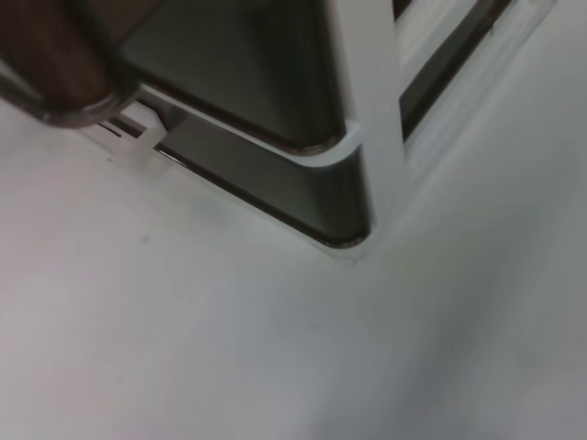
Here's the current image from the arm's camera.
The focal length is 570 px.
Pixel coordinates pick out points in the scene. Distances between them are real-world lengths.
distance from the spot at (216, 406) to the spot at (435, 228) is roughly 15.2 centimeters
The camera sees the spot at (583, 386) at a depth of 27.3 centimeters.
Of the spot at (174, 53) and the spot at (216, 406), the one sitting further away is the spot at (216, 406).
The depth at the spot at (194, 342) is 31.4 centimeters.
